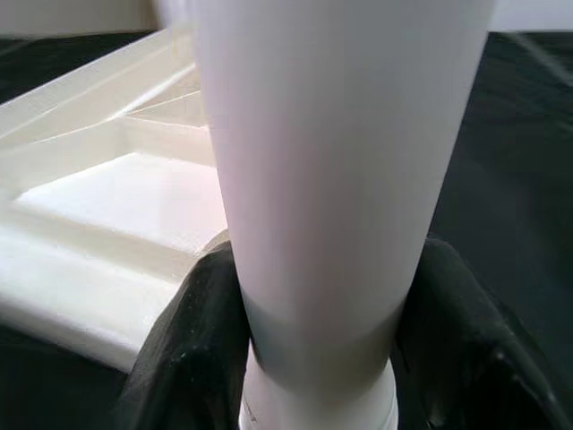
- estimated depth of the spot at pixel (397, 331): 2.9 inches
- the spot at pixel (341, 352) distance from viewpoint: 2.6 inches
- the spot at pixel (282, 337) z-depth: 2.6 inches
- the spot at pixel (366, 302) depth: 2.3 inches
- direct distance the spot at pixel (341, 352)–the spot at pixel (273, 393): 0.9 inches
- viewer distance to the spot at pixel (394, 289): 2.4 inches
